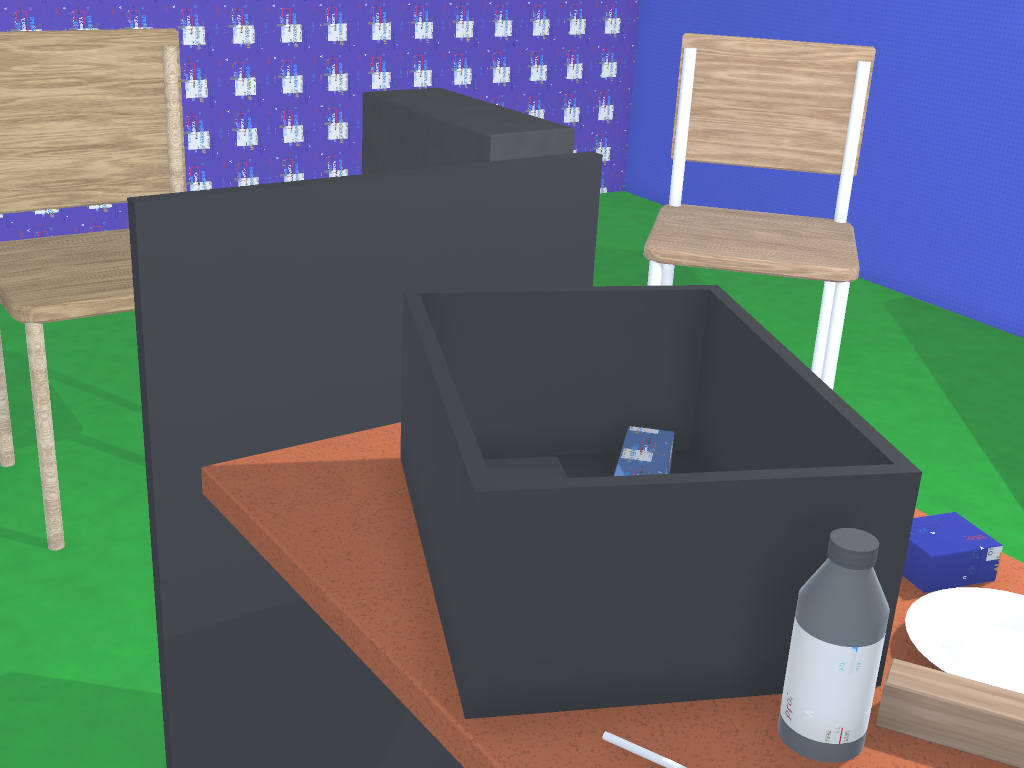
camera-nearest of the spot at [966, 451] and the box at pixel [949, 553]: the box at pixel [949, 553]
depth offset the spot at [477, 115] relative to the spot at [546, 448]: 4.7 ft
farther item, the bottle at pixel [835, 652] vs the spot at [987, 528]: the spot at [987, 528]
